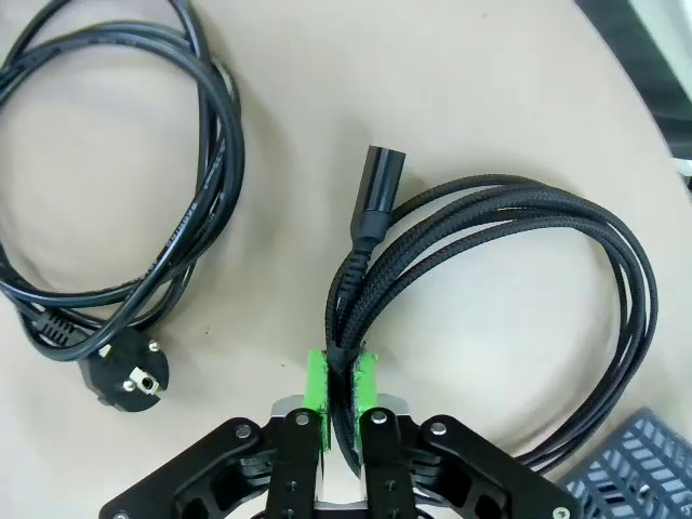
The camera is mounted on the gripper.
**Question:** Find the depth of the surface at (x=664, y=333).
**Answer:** 18.9 centimeters

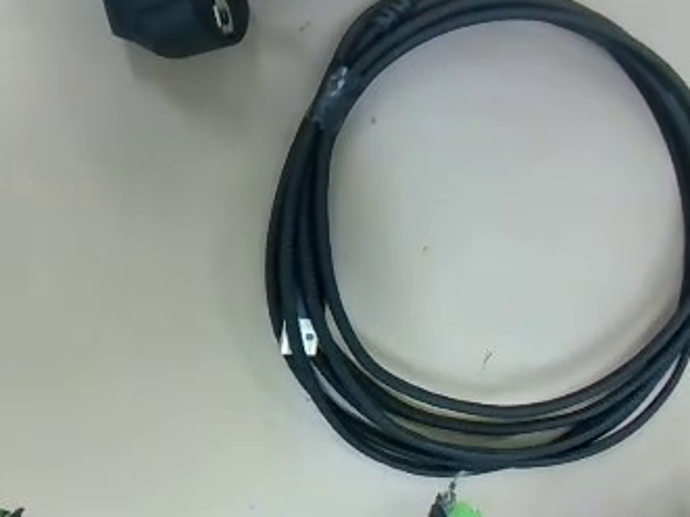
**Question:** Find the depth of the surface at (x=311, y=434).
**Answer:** 25.6 centimeters

